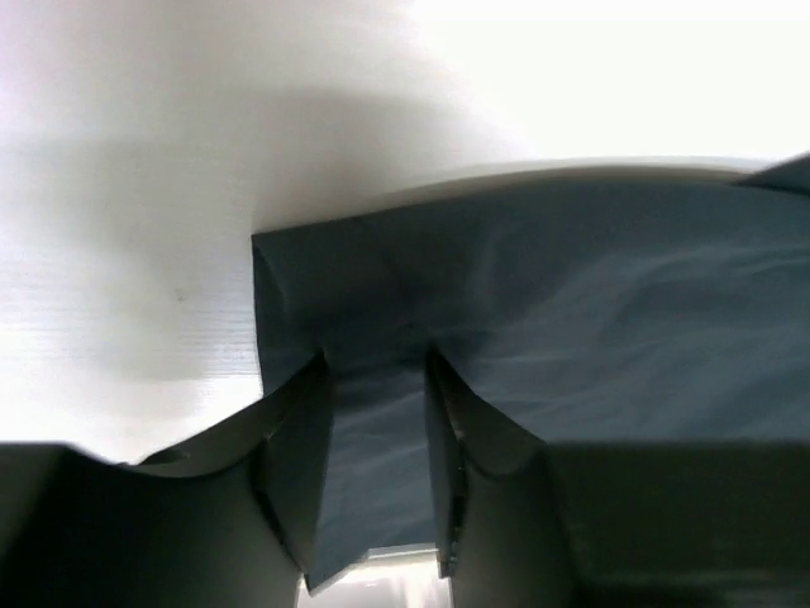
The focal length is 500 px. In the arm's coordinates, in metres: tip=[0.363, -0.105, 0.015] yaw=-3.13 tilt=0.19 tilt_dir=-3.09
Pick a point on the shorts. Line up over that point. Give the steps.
Shorts: pixel (570, 317)
Where the gripper would land: (377, 364)
Error right in the image ≈ 0.054 m
Error up in the image ≈ 0.018 m
Image right, in the arm's axes = (cos(yaw), sin(yaw)) = (cos(-3.13), sin(-3.13)) = (-1.000, -0.012)
Image up, in the arm's axes = (-sin(yaw), cos(yaw)) = (0.012, -1.000)
Move = error right × image right + error up × image up = 0.054 × (-1.000, -0.012) + 0.018 × (0.012, -1.000) = (-0.054, -0.019) m
New position = tip + move = (0.363, -0.105) + (-0.054, -0.019) = (0.309, -0.124) m
Length of the move = √((-0.054)² + (-0.019)²) = 0.057 m
Already lined up (within 0.02 m)? 0.057 ≥ 0.02, so no
